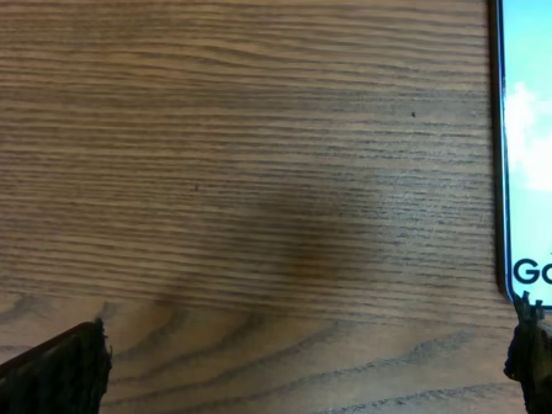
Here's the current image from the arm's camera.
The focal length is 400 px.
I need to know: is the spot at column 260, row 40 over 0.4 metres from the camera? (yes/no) No.
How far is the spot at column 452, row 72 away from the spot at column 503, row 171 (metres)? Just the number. 0.043
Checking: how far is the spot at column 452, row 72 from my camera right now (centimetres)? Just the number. 15.1
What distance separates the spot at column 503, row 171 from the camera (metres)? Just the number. 0.143
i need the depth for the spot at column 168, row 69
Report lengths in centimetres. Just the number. 17.1
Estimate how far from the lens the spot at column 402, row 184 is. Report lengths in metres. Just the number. 0.152
